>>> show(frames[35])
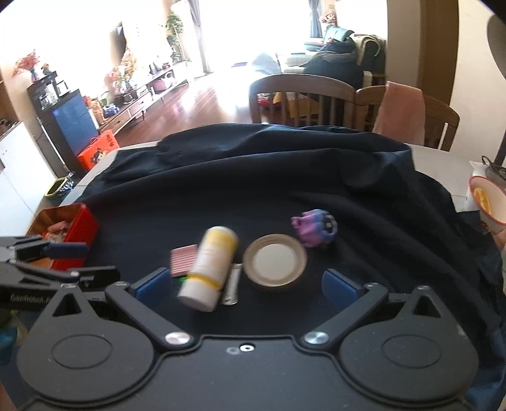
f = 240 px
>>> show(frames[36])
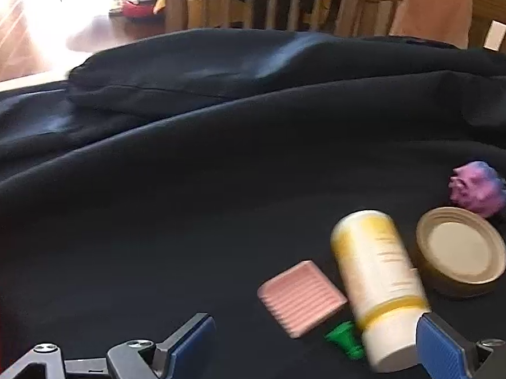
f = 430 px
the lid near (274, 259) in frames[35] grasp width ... 7.8 cm
